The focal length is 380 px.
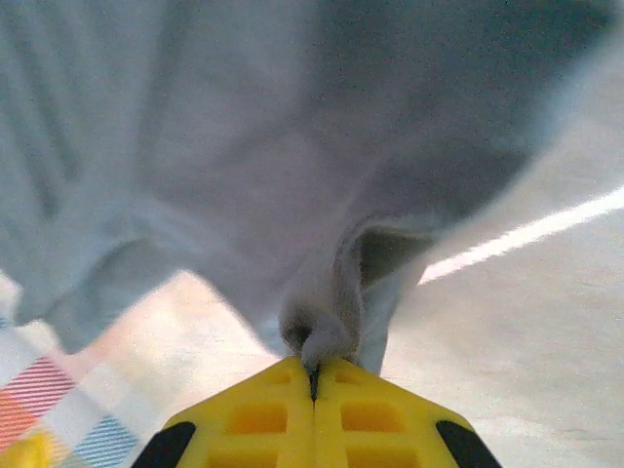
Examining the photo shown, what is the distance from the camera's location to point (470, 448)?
0.183 feet

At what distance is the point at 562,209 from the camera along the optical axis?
4.49 inches

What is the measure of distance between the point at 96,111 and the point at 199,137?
0.235 feet

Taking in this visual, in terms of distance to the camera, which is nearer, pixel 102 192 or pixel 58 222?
pixel 102 192

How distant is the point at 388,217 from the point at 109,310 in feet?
1.006

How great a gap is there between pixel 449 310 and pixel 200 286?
15.9 cm

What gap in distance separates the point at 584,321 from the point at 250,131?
141 millimetres

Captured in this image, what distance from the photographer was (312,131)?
14.0 centimetres

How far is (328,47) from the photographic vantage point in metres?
0.119

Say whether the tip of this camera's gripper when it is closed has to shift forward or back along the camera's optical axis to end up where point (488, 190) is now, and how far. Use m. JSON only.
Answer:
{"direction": "forward", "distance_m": 0.026}

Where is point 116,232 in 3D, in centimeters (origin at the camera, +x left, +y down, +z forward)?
(12.5, -0.2, 24.9)

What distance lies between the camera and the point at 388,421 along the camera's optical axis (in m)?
0.071

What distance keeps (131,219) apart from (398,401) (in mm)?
207

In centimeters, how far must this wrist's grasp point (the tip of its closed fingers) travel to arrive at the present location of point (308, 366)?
1.0

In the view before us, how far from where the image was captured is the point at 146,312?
0.326 m

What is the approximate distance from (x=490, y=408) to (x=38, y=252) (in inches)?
15.29

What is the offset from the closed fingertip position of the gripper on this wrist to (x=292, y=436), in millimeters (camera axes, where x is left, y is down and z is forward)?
(4, -3, -33)

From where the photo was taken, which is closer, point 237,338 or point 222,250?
point 222,250

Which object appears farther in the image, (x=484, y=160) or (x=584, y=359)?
(x=584, y=359)

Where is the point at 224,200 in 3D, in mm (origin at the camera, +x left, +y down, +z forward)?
(40, -17, 186)

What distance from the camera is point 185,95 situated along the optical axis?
16.0cm

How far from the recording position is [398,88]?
0.117 meters

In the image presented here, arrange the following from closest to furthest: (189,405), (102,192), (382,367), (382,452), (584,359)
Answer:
(382,452), (584,359), (382,367), (102,192), (189,405)

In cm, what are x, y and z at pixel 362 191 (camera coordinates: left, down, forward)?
(-2.0, -1.6, 14.3)

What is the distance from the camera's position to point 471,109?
0.109 m

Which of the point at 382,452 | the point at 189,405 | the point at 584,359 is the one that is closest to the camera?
the point at 382,452

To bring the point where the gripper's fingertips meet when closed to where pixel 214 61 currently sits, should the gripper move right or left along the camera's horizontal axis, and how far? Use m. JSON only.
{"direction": "left", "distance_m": 0.037}
